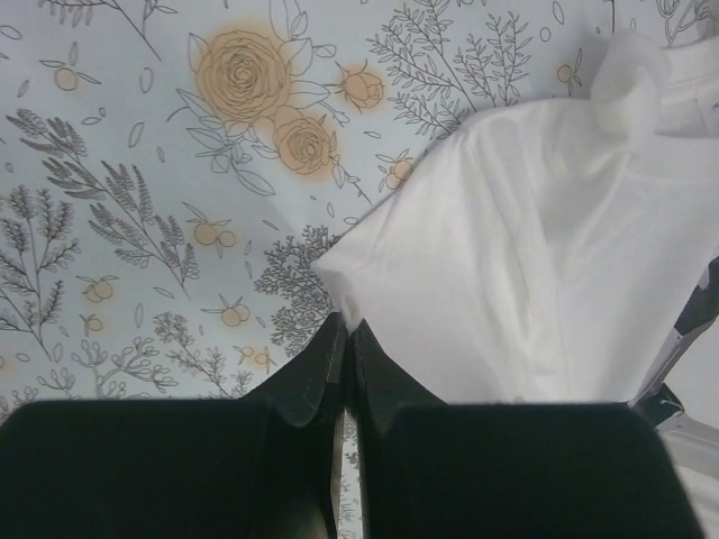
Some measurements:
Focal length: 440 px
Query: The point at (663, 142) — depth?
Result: ~0.237 metres
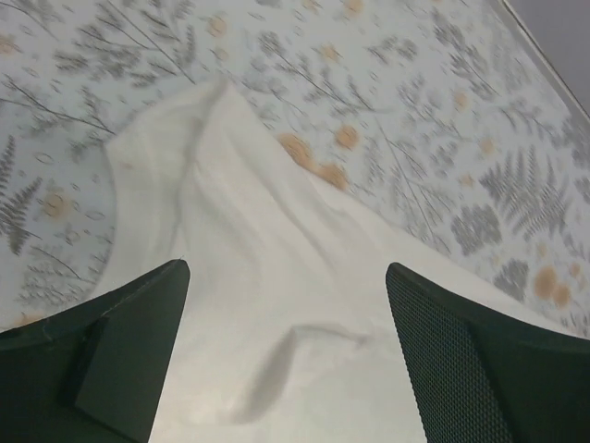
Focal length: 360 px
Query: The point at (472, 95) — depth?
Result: ~0.354 metres
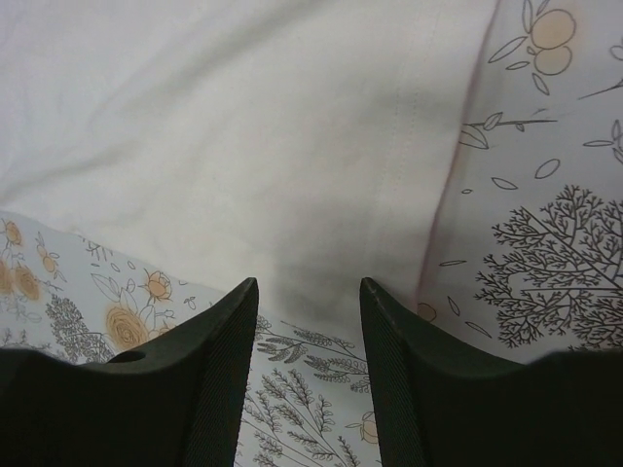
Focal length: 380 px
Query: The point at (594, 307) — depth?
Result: ~0.119 metres
